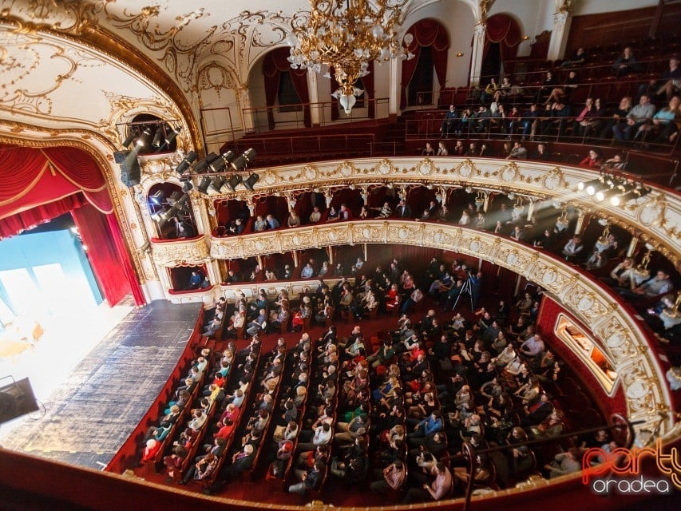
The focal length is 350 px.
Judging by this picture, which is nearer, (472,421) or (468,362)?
(472,421)

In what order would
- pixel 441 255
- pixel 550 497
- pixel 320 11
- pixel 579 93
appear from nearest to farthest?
pixel 550 497 < pixel 320 11 < pixel 579 93 < pixel 441 255

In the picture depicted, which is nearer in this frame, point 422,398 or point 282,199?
point 422,398

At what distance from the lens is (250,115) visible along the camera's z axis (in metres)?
11.3

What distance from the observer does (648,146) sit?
19.6ft

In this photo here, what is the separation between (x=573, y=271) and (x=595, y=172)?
5.80ft

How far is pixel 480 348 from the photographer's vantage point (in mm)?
7482

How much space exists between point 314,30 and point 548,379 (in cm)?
733

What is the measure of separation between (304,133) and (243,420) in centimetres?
797

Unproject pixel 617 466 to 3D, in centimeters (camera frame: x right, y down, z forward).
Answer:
(107, 81, 137)

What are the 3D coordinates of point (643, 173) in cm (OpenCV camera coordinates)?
(499, -135, 589)

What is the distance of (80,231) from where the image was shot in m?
9.94

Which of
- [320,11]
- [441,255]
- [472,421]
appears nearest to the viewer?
[320,11]

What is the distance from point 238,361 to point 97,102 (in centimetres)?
721

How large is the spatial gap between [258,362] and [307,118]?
8.10m

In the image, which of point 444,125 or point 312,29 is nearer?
point 312,29

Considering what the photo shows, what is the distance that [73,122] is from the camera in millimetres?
8270

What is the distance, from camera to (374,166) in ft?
31.2

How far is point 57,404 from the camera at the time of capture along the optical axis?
7.49 metres

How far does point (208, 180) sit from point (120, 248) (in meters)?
5.13

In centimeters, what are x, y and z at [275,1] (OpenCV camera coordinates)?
(-151, -589, 806)

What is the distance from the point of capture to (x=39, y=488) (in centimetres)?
91

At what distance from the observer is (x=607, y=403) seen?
640 cm
